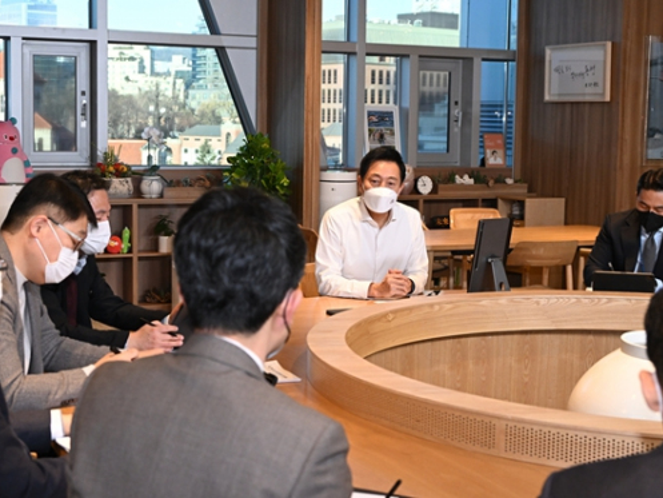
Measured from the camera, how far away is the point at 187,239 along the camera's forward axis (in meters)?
1.56

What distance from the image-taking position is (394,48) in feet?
30.0

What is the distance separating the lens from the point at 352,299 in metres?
4.52

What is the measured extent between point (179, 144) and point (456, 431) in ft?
21.5

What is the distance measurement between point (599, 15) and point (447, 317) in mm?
5738

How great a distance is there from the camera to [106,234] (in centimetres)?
409

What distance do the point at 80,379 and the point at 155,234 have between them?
553cm

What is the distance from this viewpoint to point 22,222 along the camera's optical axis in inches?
117

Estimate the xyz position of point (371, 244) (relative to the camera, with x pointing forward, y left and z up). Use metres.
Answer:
(4.93, -0.20, 0.02)

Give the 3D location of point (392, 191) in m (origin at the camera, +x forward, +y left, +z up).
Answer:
(4.89, -0.31, 0.29)

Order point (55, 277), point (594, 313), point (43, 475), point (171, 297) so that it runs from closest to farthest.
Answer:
point (43, 475) < point (55, 277) < point (594, 313) < point (171, 297)

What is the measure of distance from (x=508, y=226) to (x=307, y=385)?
6.55 feet

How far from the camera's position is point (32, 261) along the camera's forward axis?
2.94 m

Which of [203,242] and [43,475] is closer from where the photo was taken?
[203,242]

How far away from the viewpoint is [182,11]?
8356 mm

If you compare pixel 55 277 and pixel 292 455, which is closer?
pixel 292 455

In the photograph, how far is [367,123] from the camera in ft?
29.7

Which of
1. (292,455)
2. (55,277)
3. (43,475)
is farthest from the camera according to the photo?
(55,277)

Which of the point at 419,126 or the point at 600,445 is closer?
the point at 600,445

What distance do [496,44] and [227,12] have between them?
2806 millimetres

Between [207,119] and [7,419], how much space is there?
22.1 ft

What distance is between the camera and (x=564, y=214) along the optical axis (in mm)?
9153

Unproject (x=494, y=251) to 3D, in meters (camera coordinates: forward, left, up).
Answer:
(4.59, -0.76, -0.01)
